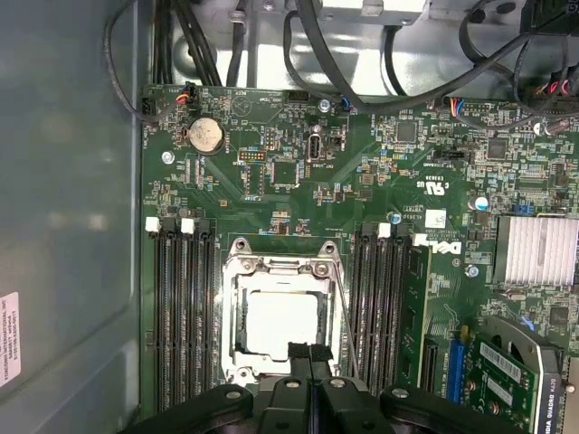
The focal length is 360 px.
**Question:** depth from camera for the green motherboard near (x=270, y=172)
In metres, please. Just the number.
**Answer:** 0.225

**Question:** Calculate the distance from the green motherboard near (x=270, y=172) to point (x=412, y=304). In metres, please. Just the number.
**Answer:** 0.118

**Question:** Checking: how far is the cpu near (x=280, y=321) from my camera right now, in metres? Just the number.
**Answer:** 0.224

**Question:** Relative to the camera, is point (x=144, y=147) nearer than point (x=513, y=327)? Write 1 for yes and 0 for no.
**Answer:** 0

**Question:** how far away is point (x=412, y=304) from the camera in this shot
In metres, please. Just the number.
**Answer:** 0.215

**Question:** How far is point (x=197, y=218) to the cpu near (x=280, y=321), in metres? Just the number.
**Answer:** 0.083

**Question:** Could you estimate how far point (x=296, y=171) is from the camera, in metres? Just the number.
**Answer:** 0.225

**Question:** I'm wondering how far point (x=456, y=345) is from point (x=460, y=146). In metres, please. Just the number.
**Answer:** 0.127

